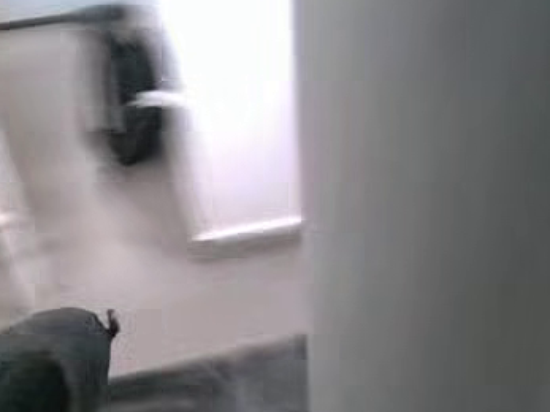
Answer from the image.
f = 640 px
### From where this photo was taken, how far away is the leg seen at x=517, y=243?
Depth: 3.2cm.

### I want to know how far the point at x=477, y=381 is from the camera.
Maybe 3.6cm.

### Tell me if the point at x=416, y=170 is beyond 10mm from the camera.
yes

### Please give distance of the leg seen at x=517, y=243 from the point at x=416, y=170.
Close to 0.6cm.

